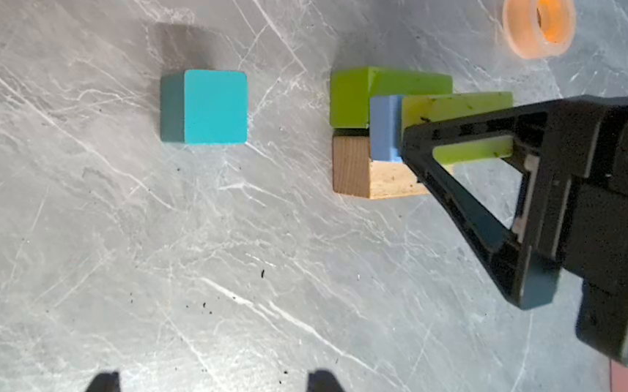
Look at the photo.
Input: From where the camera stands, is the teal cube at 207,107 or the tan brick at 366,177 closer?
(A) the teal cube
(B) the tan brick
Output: A
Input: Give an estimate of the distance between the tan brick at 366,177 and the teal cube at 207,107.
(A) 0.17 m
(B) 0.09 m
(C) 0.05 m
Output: B
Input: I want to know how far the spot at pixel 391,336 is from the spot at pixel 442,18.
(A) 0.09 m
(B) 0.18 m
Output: B
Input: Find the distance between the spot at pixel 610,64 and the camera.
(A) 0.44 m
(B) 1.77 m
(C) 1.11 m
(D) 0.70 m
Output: A
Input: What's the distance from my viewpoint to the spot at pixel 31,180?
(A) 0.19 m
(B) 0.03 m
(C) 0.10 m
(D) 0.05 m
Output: A
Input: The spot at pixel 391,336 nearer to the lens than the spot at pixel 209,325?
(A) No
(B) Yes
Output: A
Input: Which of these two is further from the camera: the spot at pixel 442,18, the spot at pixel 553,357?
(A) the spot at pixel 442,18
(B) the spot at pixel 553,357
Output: B
